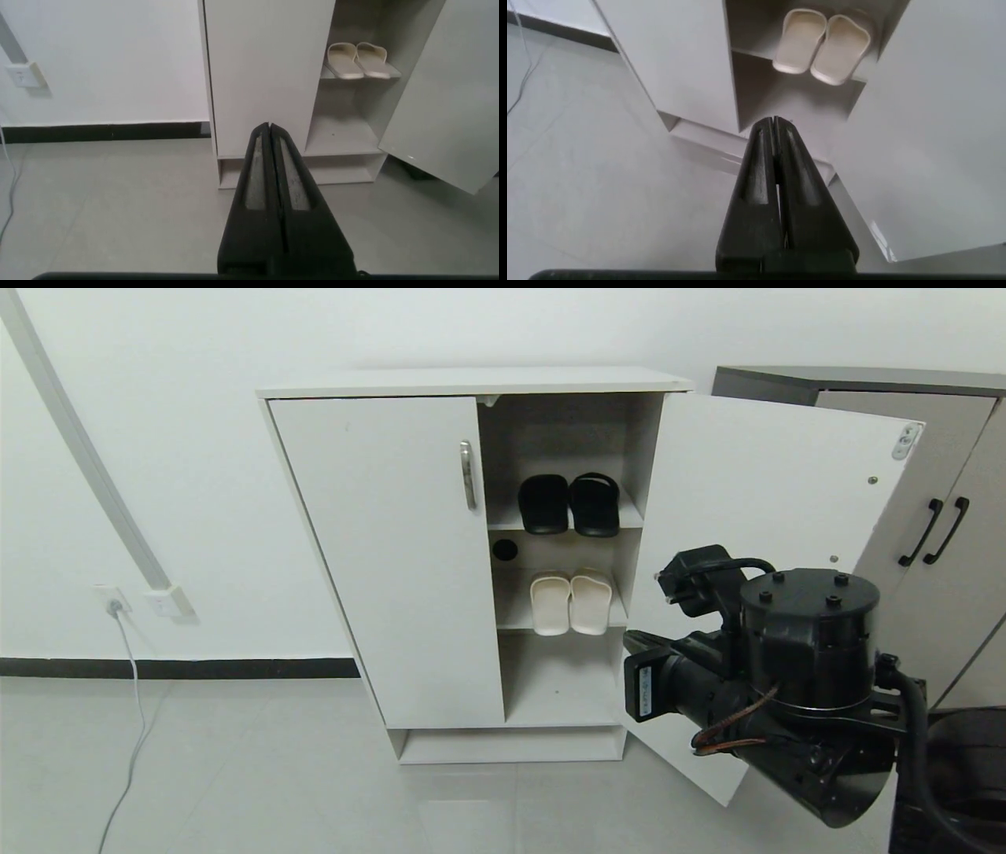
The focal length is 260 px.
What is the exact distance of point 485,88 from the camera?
58.0 centimetres

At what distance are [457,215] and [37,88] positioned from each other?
5.100 feet

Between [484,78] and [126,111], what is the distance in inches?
44.02

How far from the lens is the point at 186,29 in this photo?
83.4 centimetres

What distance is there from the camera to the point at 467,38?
1.857 feet

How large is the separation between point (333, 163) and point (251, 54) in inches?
22.98

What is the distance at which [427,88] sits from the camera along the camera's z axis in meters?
0.66

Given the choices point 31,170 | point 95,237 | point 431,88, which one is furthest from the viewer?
point 31,170

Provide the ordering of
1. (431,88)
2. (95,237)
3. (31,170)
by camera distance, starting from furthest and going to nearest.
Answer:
(31,170) → (95,237) → (431,88)

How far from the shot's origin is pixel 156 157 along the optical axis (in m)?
1.03

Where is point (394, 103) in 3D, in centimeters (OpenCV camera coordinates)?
(43.7, -12.0, 75.8)

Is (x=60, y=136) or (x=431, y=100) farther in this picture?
(x=60, y=136)

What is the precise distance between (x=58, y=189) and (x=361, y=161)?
112.6 cm

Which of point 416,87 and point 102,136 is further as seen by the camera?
point 102,136

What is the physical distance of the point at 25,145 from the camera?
3.498 ft

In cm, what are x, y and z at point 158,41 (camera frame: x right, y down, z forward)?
(-30.4, -34.5, 85.4)

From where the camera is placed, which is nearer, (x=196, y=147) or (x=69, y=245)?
(x=69, y=245)

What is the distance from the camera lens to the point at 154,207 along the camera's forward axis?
34.02 inches

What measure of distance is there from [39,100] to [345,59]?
1.11 meters

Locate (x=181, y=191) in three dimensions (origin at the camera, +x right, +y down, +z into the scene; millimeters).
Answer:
(-241, 172, 910)

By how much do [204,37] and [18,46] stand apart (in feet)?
2.38

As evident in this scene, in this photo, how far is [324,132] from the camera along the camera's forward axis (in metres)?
0.91

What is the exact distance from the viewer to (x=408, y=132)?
0.75 metres
